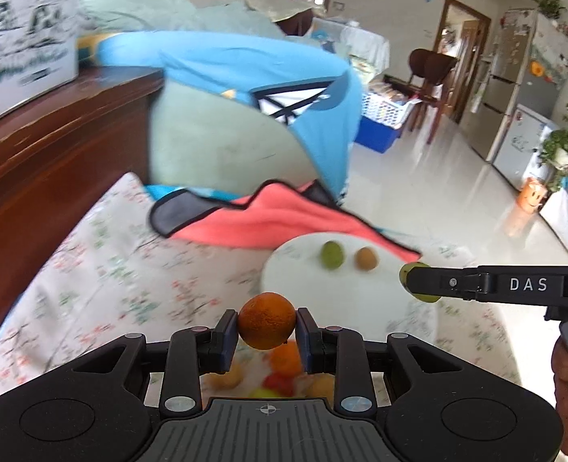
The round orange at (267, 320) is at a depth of 0.14 m.
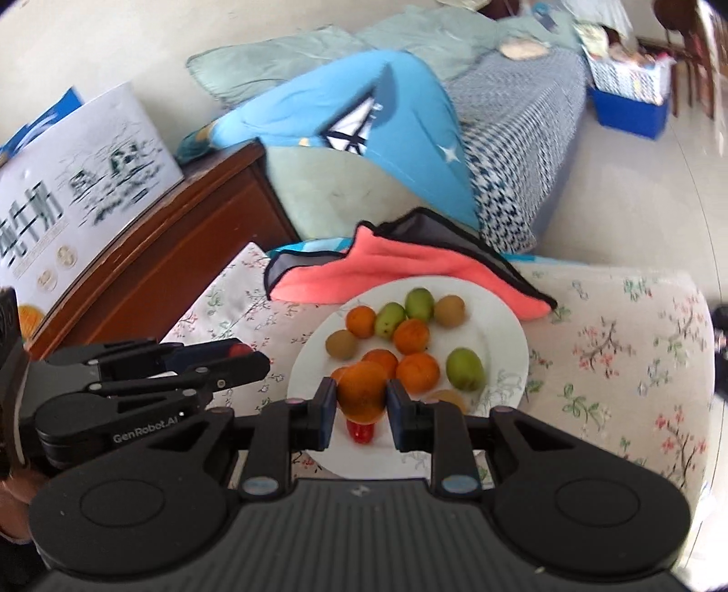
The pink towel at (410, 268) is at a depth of 0.34 m.
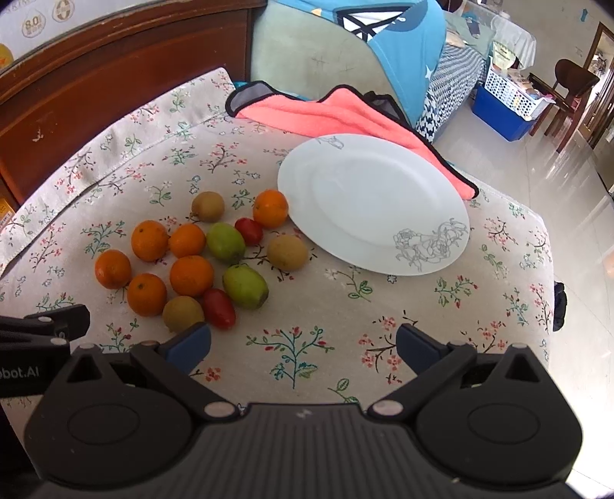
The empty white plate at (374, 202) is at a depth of 0.28 m.
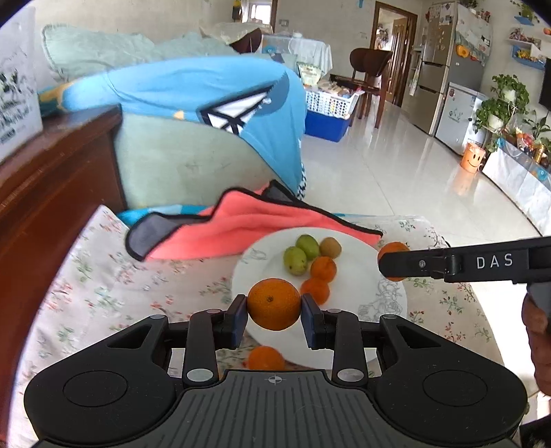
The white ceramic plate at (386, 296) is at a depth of 0.28 m.
